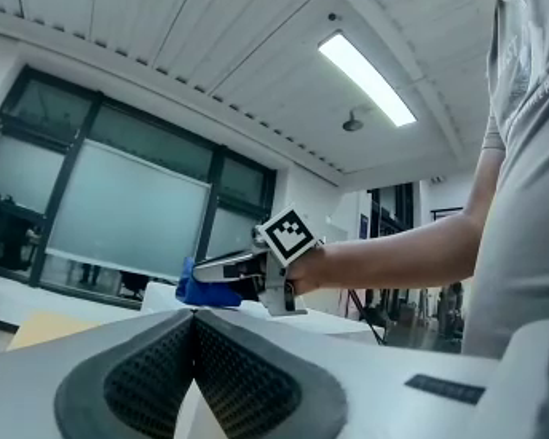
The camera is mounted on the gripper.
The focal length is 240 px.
1. Am I right that the spot at pixel <71, 404> is closer to the camera than the spot at pixel <128, 117>, or not? Return a boolean.
true
2. the spot at pixel <45, 45> vs the spot at pixel <66, 120>, which is further away
the spot at pixel <66, 120>
3. Less than 4ft between the lens and the spot at pixel <371, 110>? Return a boolean.
false
4. i need the depth for the spot at pixel <161, 79>
(Unit: feet)
7.2ft
5. Depth to the spot at pixel <399, 58>, please. (Unit: feet)
5.4ft
6. Can you estimate how far the spot at pixel <371, 110> is from the spot at pixel <66, 120>? (Unit: feet)
11.4ft
